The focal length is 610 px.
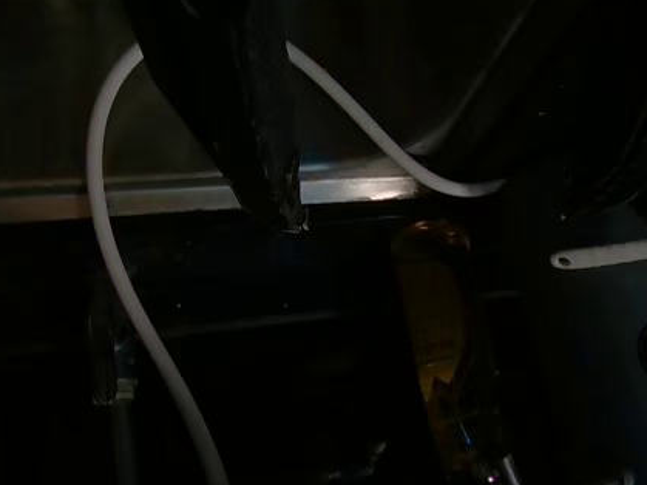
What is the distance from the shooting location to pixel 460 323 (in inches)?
20.99

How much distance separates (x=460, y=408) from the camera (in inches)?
19.57

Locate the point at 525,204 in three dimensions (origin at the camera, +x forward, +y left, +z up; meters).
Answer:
(0.452, -0.152, 0.028)

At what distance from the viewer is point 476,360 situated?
519 millimetres

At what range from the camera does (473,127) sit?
43.6cm

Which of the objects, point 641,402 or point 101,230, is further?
point 101,230

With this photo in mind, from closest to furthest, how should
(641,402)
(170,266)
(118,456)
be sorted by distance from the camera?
(641,402)
(118,456)
(170,266)

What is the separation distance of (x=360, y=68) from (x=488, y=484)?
0.346 meters

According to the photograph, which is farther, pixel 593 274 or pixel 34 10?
pixel 34 10

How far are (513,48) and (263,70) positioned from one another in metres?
0.332

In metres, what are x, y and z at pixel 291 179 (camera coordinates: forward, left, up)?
(0.103, 0.005, 0.010)

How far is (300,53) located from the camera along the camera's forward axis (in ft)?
1.584

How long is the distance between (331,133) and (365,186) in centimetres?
4.9

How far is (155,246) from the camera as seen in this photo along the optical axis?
1.640ft

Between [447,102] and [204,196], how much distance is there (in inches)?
7.50

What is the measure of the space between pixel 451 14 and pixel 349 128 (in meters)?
0.115

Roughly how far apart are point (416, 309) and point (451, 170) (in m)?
0.123

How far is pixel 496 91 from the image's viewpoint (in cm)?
40.4

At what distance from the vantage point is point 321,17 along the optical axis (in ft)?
1.657

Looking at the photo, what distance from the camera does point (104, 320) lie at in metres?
0.440

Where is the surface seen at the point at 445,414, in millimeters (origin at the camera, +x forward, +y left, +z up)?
(494, -102, -145)

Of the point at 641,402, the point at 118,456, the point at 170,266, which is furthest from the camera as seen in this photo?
the point at 170,266

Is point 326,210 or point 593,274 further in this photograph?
point 326,210
